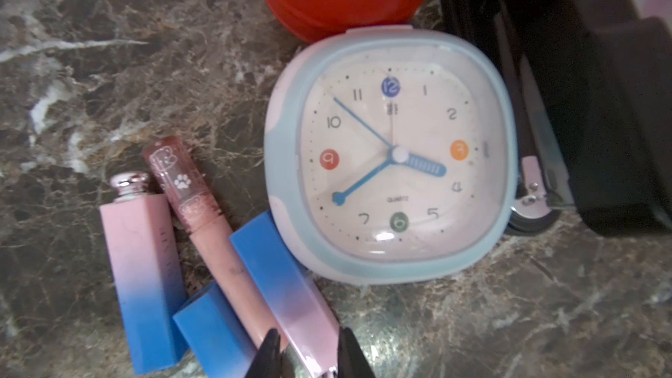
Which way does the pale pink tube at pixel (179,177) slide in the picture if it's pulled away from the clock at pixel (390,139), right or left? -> Left.
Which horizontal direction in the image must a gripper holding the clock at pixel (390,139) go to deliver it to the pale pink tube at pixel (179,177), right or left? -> Left.
